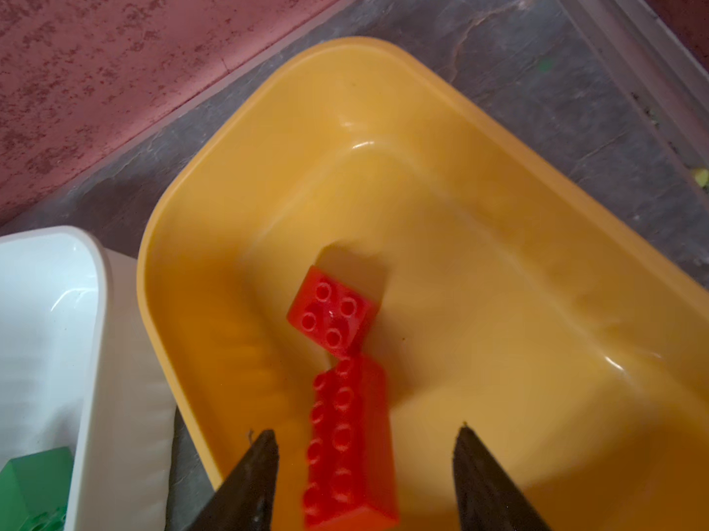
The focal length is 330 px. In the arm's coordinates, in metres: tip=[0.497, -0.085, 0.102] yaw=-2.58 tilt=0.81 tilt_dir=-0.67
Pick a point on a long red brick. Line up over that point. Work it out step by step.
Long red brick: at (350, 446)
Spot straight below the gripper: (411, 414)
Offset right in the image ≈ -0.012 m
Offset up in the image ≈ -0.004 m
Image right, in the arm's axes = (cos(yaw), sin(yaw)) = (cos(-2.58), sin(-2.58)) = (-0.846, -0.533)
Image up, in the arm's axes = (-sin(yaw), cos(yaw)) = (0.533, -0.846)
Move = offset right * image right + offset up * image up = -0.012 * (-0.846, -0.533) + (-0.004) * (0.533, -0.846) = (0.008, 0.010) m
New position = tip + move = (0.497, -0.085) + (0.008, 0.010) = (0.505, -0.075) m
Length of the move = sqrt(0.008^2 + 0.010^2) = 0.013 m
Lined up already (within 0.02 m)? 0.013 < 0.02, so yes
